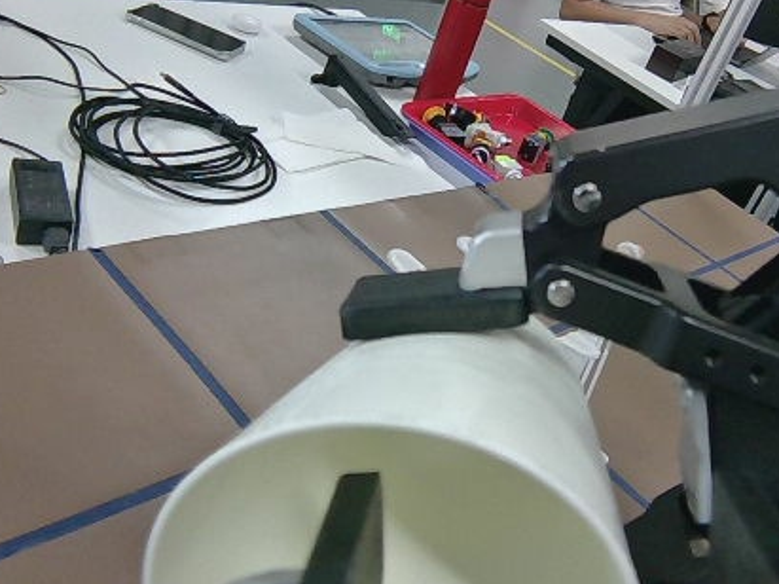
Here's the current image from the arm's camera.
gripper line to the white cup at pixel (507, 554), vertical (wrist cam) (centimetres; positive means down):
1.6
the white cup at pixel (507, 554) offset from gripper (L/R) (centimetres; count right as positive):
-1.0
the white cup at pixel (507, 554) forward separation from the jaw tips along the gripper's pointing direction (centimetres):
1.5
